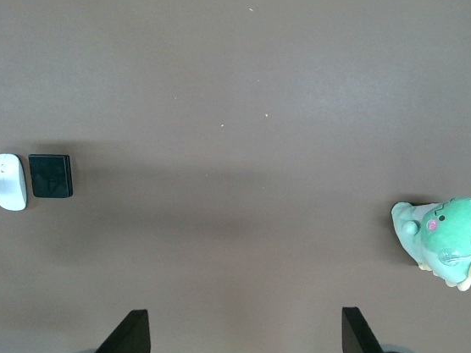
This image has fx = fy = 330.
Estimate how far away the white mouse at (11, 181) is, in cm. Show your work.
Real span ≈ 11.2 cm
Edges: (11, 154), (11, 210)
Span in the image = 210 - 154 = 56 px
Distance = focal length · real span / span in the image = 330 · 11.2 / 56 = 66.0 cm
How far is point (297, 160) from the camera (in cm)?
60.2
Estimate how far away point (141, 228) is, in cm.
64.9
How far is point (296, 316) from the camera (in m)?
0.667
